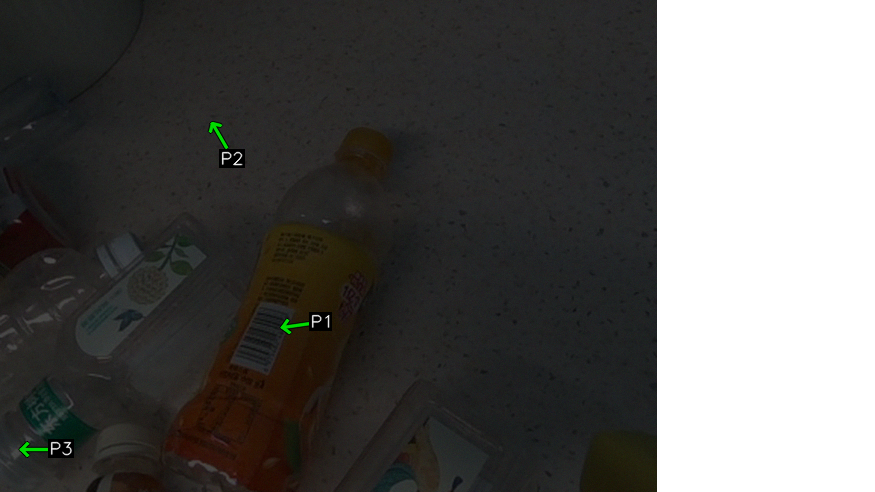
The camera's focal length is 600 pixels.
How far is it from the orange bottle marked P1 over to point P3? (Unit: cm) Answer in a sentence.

They're about 14 cm apart.

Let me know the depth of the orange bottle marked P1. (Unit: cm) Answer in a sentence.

Its depth is about 27 cm.

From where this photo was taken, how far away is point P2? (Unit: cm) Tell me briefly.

Close to 44 cm.

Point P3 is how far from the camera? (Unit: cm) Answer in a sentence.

I'd estimate 28 cm.

